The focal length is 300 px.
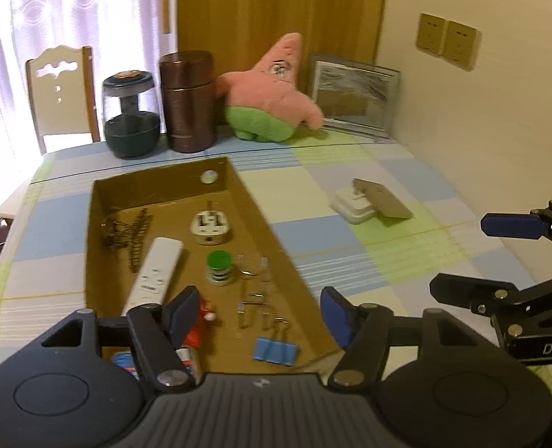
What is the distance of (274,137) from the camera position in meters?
0.61

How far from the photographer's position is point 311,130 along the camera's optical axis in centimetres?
68.3

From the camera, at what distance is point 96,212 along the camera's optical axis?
36.2 centimetres

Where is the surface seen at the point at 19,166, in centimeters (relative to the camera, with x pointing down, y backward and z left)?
(-30.8, -116.7, 139.0)

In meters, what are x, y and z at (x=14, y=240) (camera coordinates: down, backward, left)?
(0.029, -0.353, 0.427)

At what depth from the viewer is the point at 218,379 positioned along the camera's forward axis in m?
0.06

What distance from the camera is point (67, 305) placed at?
11.74 inches

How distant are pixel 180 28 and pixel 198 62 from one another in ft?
0.37

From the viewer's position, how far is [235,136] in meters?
0.64

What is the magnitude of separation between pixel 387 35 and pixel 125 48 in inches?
45.09

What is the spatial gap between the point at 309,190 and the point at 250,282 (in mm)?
219

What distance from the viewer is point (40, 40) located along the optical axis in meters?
0.87

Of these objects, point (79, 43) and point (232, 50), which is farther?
point (79, 43)

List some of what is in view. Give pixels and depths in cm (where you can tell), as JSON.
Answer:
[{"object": "cardboard box", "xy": [266, 230], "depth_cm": 36.1}, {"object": "red toy", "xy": [199, 325]}, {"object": "green-capped bottle", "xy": [220, 266], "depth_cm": 33.7}, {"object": "white remote", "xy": [157, 273], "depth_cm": 33.5}, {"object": "blue binder clip", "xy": [274, 350], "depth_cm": 28.7}, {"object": "white plug", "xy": [210, 227], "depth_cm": 39.9}]

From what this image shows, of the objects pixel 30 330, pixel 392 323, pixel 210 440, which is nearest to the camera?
pixel 210 440

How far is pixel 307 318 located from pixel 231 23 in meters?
0.58

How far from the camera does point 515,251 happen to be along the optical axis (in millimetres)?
424

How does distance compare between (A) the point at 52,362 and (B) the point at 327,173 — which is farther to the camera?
(B) the point at 327,173
